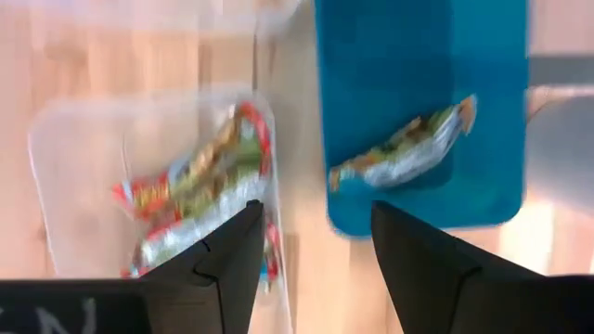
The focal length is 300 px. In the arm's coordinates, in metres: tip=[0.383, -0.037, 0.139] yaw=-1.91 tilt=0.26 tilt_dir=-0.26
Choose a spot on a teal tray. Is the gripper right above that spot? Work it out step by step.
Teal tray: pixel (418, 56)
Where the gripper would land: (312, 172)
Error right in the image ≈ 0.084 m
Error up in the image ≈ 0.094 m
Image right, in the arm's axes = (cos(yaw), sin(yaw)) = (cos(-1.91), sin(-1.91)) = (-0.333, -0.943)
Image up, in the arm's axes = (-sin(yaw), cos(yaw)) = (0.943, -0.333)
Move = error right × image right + error up × image up = 0.084 × (-0.333, -0.943) + 0.094 × (0.943, -0.333) = (0.061, -0.111) m
Target = tip + move = (0.383, -0.037) + (0.061, -0.111) = (0.444, -0.148) m
Length of the move = √(0.061² + (-0.111)²) = 0.127 m
Lined up (within 0.02 m)? 0.127 ≥ 0.02, so no
